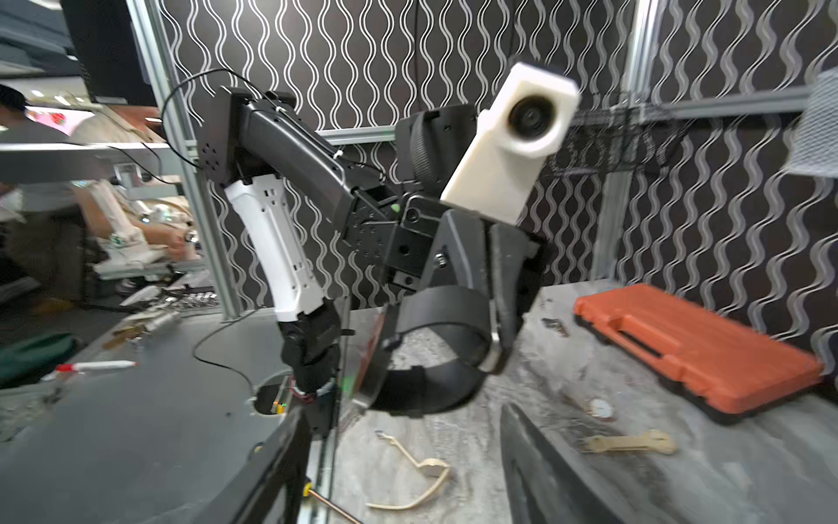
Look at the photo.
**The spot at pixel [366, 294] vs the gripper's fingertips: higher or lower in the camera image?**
In the camera image, the spot at pixel [366, 294] appears higher than the gripper's fingertips.

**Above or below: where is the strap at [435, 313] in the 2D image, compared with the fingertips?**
The strap at [435, 313] appears above the fingertips in the 2D image.

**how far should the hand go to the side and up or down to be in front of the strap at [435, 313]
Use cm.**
1 centimeter right and 2 centimeters up, then it's aligned.

